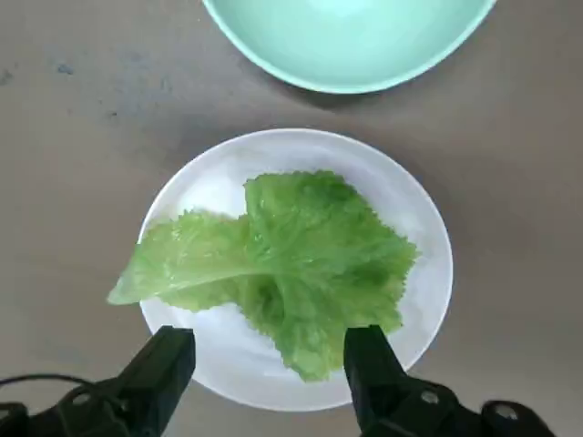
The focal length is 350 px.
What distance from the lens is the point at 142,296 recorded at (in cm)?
19.5

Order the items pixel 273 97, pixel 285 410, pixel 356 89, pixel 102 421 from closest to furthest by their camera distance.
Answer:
pixel 102 421 → pixel 356 89 → pixel 273 97 → pixel 285 410

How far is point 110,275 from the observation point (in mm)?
227

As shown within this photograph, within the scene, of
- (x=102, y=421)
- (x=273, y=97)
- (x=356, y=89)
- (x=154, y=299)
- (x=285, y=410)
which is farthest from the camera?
(x=285, y=410)

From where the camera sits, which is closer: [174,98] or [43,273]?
[174,98]

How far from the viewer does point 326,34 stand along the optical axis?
0.17m

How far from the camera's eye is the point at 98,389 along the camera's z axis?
0.309 ft

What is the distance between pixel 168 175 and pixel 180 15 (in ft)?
0.28

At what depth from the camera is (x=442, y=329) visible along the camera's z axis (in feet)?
0.77

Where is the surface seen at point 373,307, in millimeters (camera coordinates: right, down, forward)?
(48, 51, 212)

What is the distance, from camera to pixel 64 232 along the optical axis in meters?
0.22

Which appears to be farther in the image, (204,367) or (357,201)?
(204,367)

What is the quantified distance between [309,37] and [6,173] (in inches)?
7.49

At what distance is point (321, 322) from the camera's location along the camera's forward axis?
0.21 metres

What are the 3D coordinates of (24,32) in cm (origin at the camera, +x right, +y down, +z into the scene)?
(-14.0, -9.8, 18.1)

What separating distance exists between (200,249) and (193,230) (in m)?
0.01

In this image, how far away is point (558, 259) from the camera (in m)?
0.22

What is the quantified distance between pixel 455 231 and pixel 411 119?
0.241 ft

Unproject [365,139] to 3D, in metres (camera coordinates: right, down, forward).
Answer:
(0.040, -0.046, 0.196)

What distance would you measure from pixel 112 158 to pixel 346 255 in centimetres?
14.6

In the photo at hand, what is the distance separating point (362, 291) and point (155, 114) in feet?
0.51

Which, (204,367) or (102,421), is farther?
(204,367)

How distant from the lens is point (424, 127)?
0.19 meters
